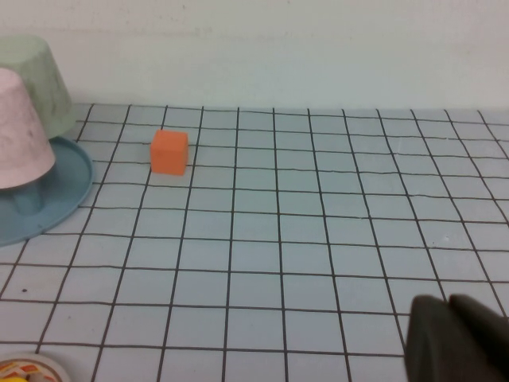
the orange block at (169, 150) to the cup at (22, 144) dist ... 16.3cm
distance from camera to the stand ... 50.8cm
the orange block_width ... 4.4cm
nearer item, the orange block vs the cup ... The cup
